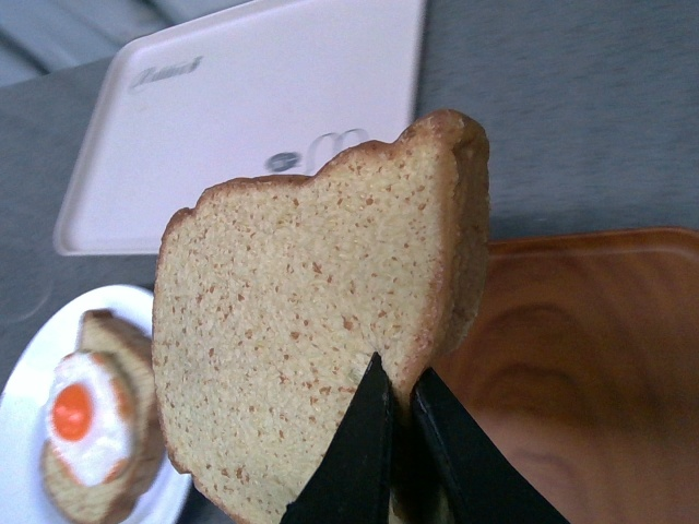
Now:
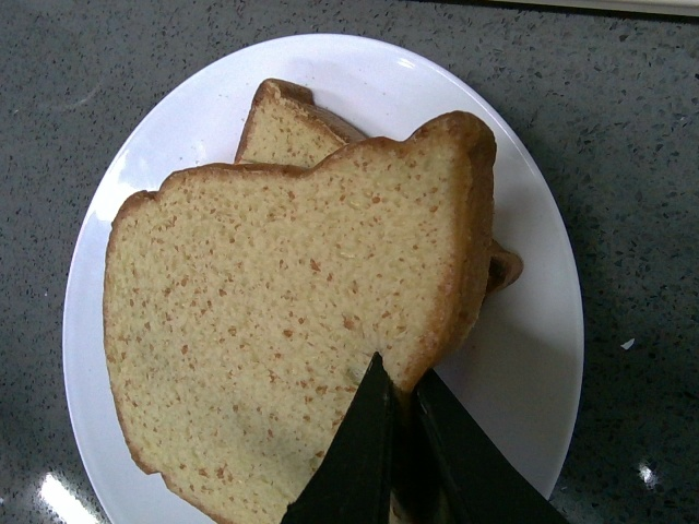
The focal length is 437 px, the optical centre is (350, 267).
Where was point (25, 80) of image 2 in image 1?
out of view
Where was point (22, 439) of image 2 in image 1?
out of view
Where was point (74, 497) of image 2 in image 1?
out of view
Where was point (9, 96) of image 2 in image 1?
out of view
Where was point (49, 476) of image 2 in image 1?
out of view
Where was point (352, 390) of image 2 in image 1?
moved
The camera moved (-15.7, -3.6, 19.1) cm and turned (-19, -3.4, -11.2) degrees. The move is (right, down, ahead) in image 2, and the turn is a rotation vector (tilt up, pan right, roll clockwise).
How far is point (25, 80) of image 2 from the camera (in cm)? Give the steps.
Same point in image 1: out of view, so can't triangulate
Depth ≈ 29.3 cm
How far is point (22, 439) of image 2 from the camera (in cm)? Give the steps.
Same point in image 1: out of view, so can't triangulate
Depth ≈ 25.5 cm
